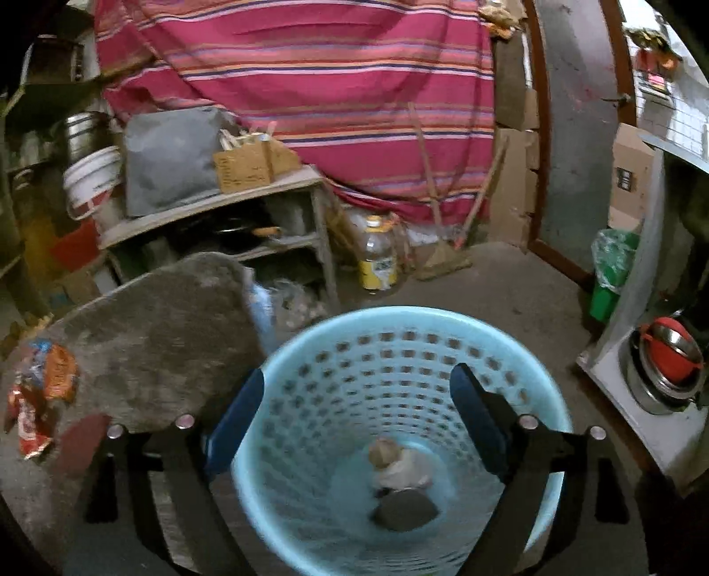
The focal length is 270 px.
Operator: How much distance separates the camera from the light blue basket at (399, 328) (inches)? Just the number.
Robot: 10.8
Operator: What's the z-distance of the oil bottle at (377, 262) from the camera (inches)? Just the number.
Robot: 42.0
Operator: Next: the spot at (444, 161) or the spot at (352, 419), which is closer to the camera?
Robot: spot at (352, 419)
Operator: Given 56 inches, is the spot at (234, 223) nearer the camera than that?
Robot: Yes.
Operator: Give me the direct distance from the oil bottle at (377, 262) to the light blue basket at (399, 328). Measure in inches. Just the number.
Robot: 31.9
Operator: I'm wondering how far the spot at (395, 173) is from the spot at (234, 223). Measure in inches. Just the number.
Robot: 29.5
